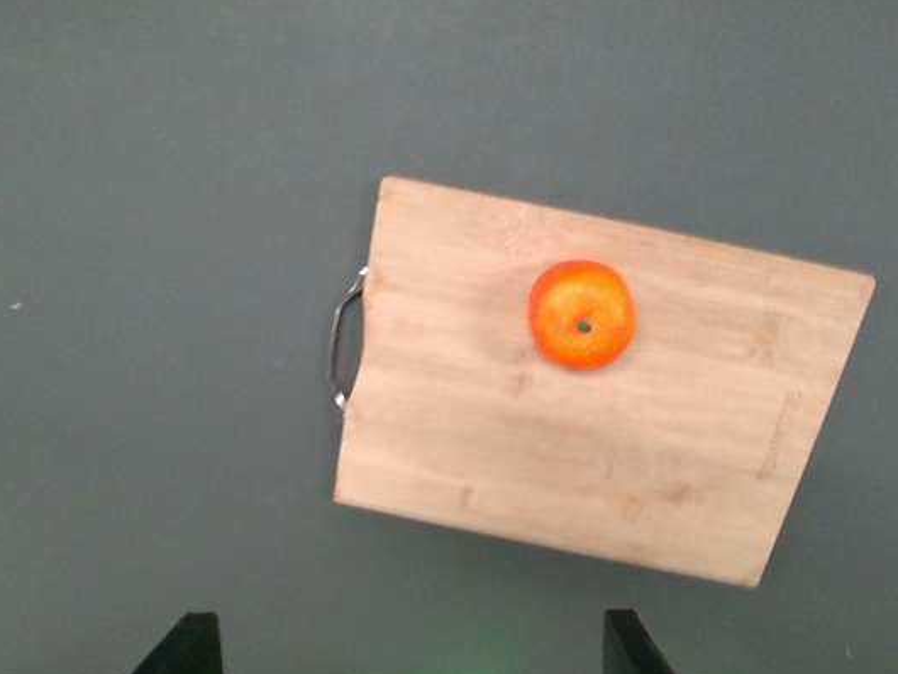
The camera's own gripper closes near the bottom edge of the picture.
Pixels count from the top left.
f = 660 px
(1) Along the approach axis only, how far from the fingertips to the orange seen at (580, 300) in meters? Reply in plain English.
Solution: It's 0.235m.
(2) What vertical jog, in the tool frame, puts the fingertips in line with the orange seen at (580, 300) in meters? Reply in plain English.
Solution: Roughly 0.104m up.
(3) Sideways move to line up with the orange seen at (580, 300), please. Report lengths in meters. Reply in plain English.
Solution: About 0.084m right, I think.
